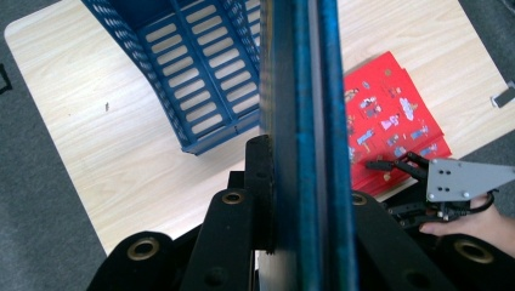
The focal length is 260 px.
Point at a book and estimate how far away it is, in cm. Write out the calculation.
Pixel: (392, 125)
Opposite edges: (348, 75), (407, 178)
Apparent size = sqrt((407 - 348)**2 + (178 - 75)**2) = 119 px
Physical size ~ 20.7 cm
Distance from the camera = focal length * physical size / apparent size = 260 * 20.7 / 119 = 45.2 cm
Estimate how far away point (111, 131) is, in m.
0.47
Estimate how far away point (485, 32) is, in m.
1.13
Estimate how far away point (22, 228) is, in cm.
102.4
